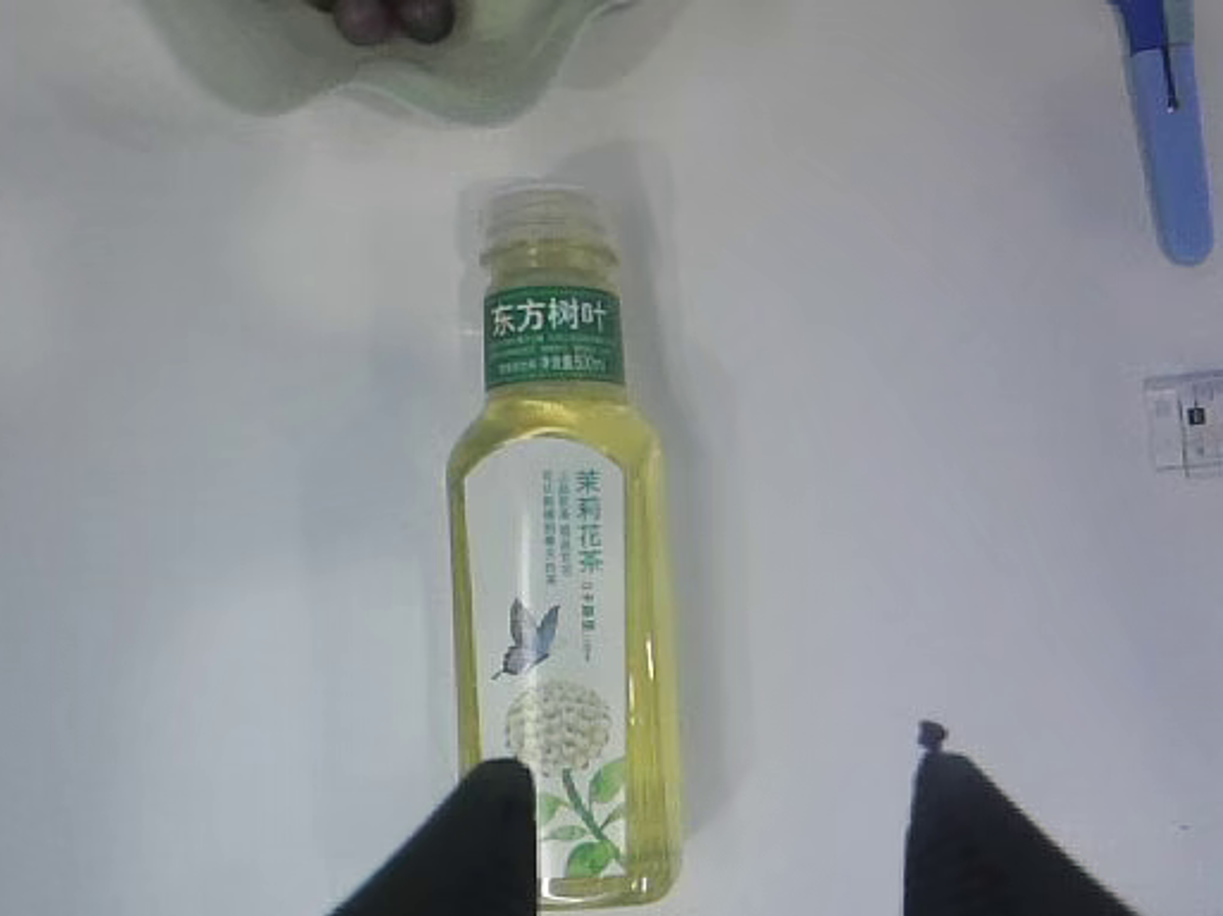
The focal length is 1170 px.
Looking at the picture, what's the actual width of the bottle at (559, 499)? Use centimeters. Approx. 6.0 centimeters.
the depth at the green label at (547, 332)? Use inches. Approx. 13.1 inches.
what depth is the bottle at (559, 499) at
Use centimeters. Approx. 32.0 centimeters.
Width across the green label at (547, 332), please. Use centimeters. Approx. 2.7 centimeters.
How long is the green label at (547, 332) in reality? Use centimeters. Approx. 3.9 centimeters.
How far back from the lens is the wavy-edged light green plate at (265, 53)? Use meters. Approx. 0.353 meters.
